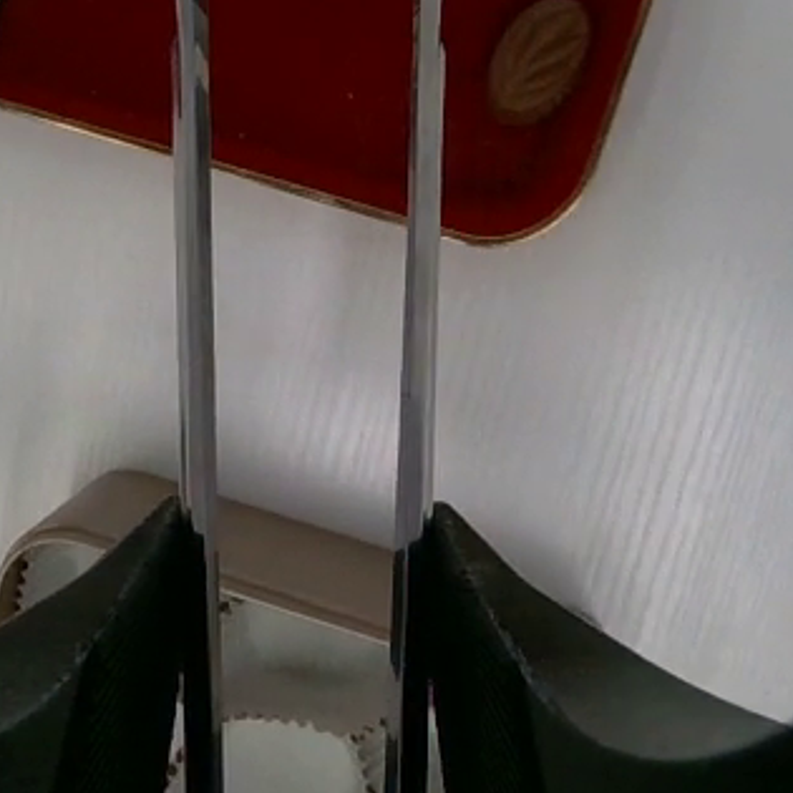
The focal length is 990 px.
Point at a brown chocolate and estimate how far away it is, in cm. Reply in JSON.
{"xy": [539, 54], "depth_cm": 26.1}
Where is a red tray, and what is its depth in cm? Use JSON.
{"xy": [310, 21], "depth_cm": 28.2}
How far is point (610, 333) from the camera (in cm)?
29.1
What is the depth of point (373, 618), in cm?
26.5
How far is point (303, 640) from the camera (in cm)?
30.0
